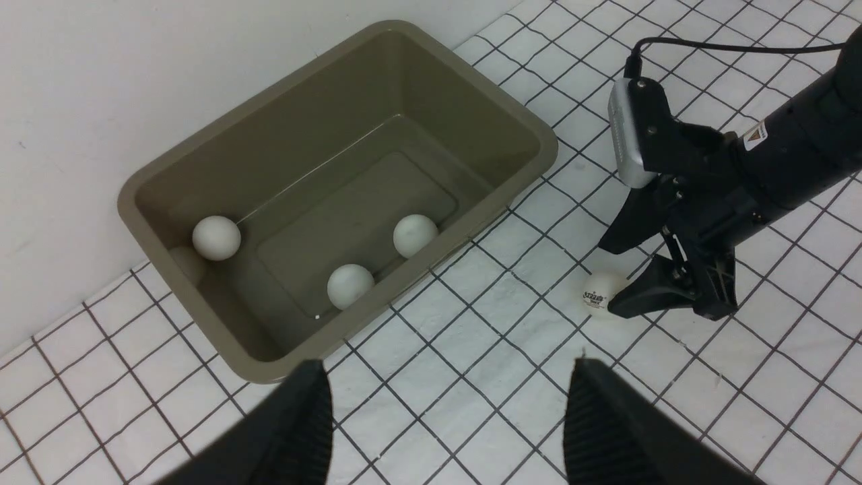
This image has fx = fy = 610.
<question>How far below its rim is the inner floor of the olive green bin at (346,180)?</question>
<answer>3.8 inches</answer>
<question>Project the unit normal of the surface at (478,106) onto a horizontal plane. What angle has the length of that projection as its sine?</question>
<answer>79°</answer>
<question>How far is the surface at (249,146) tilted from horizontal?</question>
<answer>86°</answer>
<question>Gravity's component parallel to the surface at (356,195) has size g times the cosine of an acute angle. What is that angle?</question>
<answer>89°</answer>
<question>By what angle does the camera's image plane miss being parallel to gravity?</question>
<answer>58°</answer>
